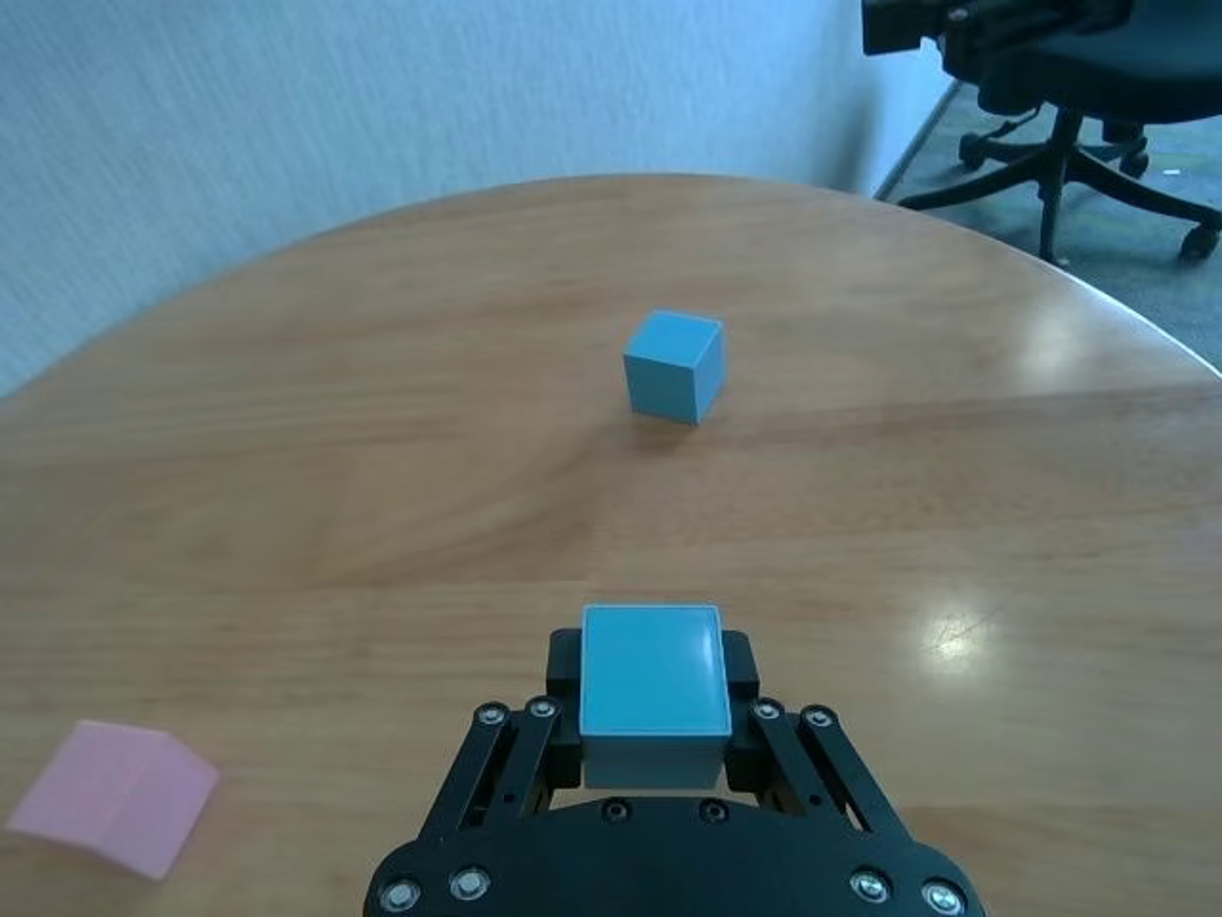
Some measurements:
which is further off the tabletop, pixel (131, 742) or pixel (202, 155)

pixel (202, 155)

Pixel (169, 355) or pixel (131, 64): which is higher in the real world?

pixel (131, 64)

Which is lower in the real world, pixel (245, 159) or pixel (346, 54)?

pixel (245, 159)

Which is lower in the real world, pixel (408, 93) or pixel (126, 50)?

pixel (408, 93)

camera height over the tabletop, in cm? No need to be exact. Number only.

21

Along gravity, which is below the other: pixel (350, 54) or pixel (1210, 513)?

pixel (1210, 513)

